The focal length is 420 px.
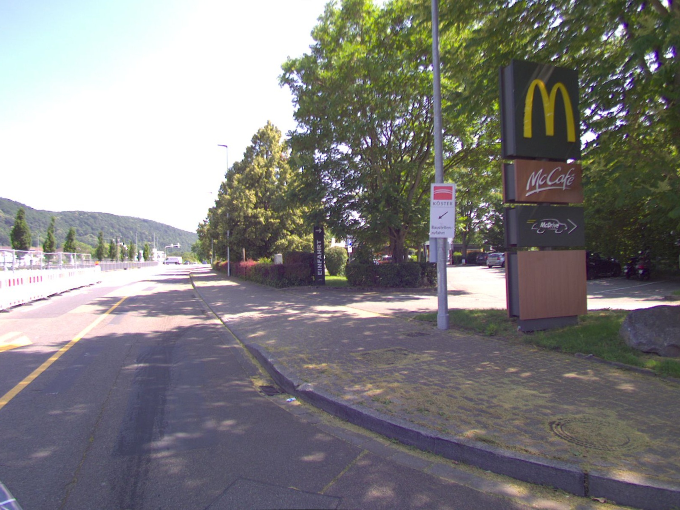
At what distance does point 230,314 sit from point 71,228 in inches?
1829

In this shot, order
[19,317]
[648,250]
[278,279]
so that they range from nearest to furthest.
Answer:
1. [19,317]
2. [278,279]
3. [648,250]

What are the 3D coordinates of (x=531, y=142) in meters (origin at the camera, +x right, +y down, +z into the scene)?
(3.14, -1.81, 7.24)

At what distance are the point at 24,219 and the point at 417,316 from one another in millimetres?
38442

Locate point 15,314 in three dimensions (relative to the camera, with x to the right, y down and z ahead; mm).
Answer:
(-9652, 1731, 11926)

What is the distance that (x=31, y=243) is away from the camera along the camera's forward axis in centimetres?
3489

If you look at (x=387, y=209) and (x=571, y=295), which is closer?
(x=571, y=295)

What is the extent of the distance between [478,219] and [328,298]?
44.8 meters

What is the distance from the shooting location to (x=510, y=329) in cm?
739

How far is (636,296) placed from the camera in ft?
47.9

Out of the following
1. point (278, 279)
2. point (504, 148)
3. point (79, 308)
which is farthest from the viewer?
point (278, 279)

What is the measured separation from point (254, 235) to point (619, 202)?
2486 cm

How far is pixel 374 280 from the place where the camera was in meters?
18.0

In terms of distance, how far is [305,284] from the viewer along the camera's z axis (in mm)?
18944

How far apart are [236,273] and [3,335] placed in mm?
21690

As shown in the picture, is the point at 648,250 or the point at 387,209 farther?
the point at 648,250

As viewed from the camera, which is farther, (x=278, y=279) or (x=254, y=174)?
(x=254, y=174)

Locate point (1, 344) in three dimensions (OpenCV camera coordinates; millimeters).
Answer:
(-6325, 1618, 7489)

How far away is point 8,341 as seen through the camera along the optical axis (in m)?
7.80

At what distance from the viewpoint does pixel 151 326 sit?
10.1 metres

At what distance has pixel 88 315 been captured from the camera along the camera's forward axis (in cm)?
1172

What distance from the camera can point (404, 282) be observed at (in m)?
18.0

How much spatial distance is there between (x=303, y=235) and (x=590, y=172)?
85.7 feet
